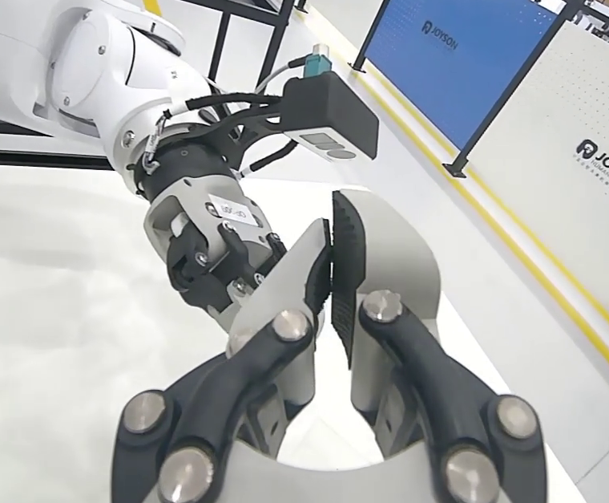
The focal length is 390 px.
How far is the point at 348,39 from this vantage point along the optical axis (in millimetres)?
2031

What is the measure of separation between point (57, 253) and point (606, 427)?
1.809 metres

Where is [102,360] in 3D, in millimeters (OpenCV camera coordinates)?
(-171, 91, 367)

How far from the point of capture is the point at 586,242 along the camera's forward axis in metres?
1.400

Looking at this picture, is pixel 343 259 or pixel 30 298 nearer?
pixel 343 259

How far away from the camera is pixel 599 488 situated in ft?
4.101

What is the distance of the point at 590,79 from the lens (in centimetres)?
127.5

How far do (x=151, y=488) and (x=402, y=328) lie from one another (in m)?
0.053

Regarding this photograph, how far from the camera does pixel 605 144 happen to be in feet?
4.172

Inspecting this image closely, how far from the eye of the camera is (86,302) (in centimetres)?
39.0

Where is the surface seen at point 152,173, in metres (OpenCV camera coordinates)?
(-0.103, -0.052, 0.271)

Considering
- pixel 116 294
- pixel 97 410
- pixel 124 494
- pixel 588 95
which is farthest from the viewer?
pixel 588 95

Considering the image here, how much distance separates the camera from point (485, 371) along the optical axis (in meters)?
0.518

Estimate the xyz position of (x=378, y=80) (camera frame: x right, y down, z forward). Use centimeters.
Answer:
(39.7, -93.4, 204.6)

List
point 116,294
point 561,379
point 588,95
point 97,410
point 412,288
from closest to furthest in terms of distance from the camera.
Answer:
point 412,288
point 97,410
point 116,294
point 588,95
point 561,379

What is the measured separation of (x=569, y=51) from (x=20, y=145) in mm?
1922

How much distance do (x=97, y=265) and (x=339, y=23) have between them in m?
2.124

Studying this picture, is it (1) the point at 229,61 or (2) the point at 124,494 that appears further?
(1) the point at 229,61

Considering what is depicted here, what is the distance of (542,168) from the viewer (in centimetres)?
147.1

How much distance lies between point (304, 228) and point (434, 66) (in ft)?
5.254

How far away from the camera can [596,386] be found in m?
1.532

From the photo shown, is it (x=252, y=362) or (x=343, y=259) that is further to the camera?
(x=343, y=259)
